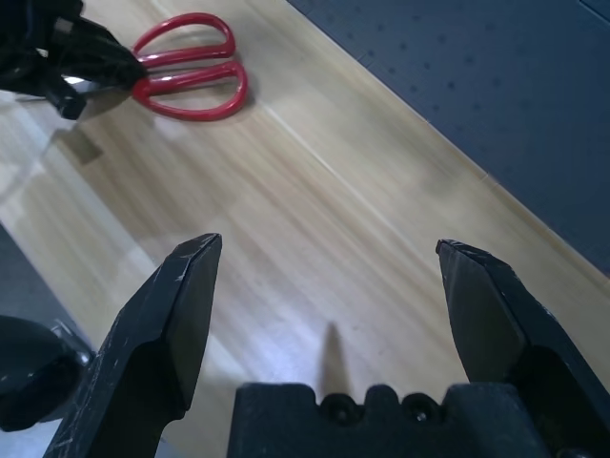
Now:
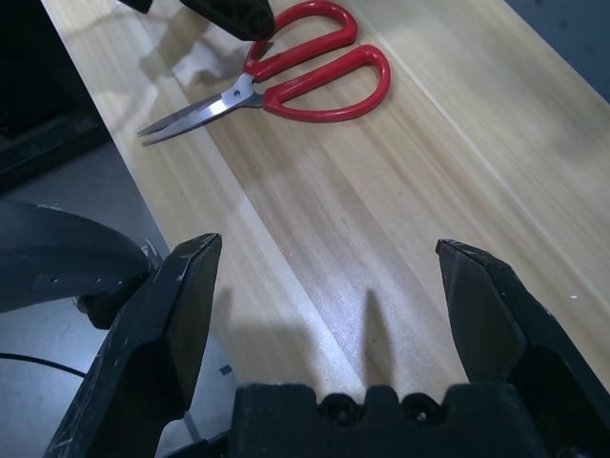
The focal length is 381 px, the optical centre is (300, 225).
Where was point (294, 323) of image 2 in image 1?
[225, 389]
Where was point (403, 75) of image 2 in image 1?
[292, 140]
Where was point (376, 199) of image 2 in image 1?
[283, 256]
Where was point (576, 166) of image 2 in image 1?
[442, 202]
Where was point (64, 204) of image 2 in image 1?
out of view
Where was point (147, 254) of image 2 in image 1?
[59, 334]
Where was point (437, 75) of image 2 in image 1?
[321, 137]
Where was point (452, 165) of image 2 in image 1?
[345, 215]
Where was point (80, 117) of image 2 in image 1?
out of view
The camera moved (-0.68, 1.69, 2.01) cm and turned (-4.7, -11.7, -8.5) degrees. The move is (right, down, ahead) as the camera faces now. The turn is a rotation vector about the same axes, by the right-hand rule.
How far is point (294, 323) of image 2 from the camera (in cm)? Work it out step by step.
Same point in image 1: (225, 389)
Lens distortion: small
Corrected for the turn = (225, 389) rotated by (4.7, 11.7, 8.5) degrees = (285, 343)
Parallax in y = 343 - 323 = 20 px
Pixels from centre = 343 - 225 = 118 px
Depth = (focal length * move down - pixels from centre * move ahead) / parallax = (381 * 1.69 - 118 * 2.01) / 20 = (643.89 - 237.18) / 20 = 406.71 / 20 = 20.3 cm
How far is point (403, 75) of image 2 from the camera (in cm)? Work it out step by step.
Same point in image 1: (292, 140)
Lens distortion: small
Corrected for the turn = (292, 140) rotated by (4.7, 11.7, 8.5) degrees = (387, 110)
Parallax in y = 110 - 75 = 35 px
Pixels from centre = 110 - 225 = -115 px
Depth = (focal length * move down - pixels from centre * move ahead) / parallax = (381 * 1.69 - (-115) * 2.01) / 35 = (643.89 - (-231.15)) / 35 = 875.04 / 35 = 25.0 cm
